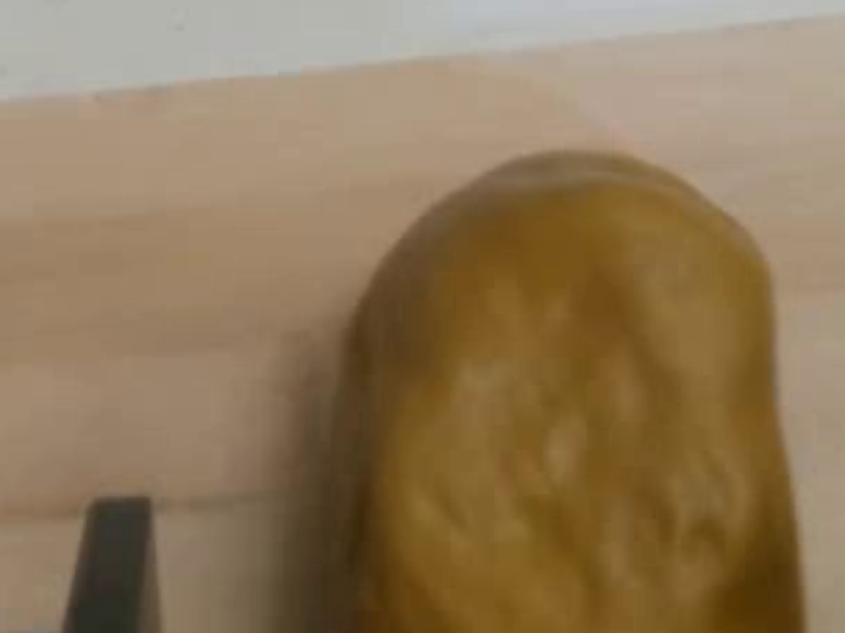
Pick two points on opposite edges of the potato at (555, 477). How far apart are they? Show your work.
Physical size ≈ 5.5 cm
Opposite edges: (353, 497), (782, 455)
Size in pixels = sqrt((782 - 353)^2 + (497 - 455)^2) = 431 px
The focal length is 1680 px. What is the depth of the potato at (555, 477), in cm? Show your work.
Distance from the camera = focal length * physical size / size in pixels = 1680 * 5.5 / 431 = 21.4 cm
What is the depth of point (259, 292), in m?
0.28
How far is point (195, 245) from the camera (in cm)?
28.2
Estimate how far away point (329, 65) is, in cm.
29.3
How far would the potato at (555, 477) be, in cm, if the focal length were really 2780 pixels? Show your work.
Distance from the camera = focal length * physical size / size in pixels = 2780 * 5.5 / 431 = 35.5 cm
